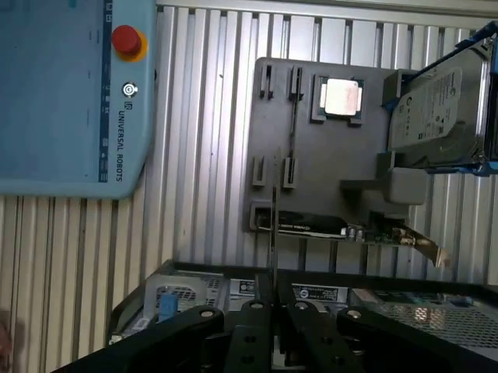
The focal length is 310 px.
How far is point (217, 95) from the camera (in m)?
0.389
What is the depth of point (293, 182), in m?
0.356
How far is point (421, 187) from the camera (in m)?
0.242
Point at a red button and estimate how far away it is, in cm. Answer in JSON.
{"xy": [127, 42], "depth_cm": 32.3}
